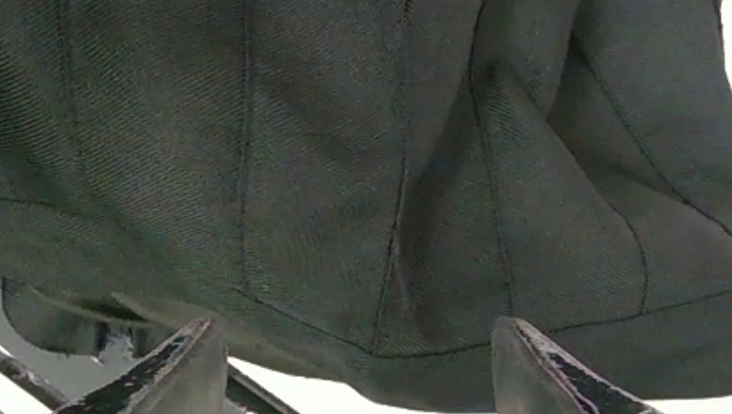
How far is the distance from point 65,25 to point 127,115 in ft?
0.084

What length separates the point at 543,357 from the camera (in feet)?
0.382

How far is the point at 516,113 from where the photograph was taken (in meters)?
0.218

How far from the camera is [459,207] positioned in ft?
0.693

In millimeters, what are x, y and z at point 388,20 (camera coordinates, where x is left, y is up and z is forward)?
(-5, 45, 190)

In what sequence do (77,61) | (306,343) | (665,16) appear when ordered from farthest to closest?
(665,16), (306,343), (77,61)

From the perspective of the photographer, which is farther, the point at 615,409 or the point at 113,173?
the point at 113,173

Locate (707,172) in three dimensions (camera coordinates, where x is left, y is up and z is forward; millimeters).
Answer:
(-106, 11, 239)

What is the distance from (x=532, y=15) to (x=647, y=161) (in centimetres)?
5.9

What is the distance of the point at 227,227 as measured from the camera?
0.635ft

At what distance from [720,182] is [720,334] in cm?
4.9

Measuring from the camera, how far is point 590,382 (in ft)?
0.351

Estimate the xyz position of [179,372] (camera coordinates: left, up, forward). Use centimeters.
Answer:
(2.7, -2.4, 11.1)

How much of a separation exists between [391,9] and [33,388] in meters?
0.207

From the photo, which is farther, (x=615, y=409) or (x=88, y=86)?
(x=88, y=86)

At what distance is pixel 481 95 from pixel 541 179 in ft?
0.097

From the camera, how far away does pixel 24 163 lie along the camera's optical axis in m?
0.208

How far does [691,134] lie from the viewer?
0.240m

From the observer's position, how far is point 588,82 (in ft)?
0.800

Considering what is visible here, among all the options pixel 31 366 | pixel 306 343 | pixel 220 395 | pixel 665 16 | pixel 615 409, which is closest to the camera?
pixel 615 409

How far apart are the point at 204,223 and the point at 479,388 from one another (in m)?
0.089

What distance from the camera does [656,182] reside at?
0.795 ft

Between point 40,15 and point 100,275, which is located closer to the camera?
point 40,15
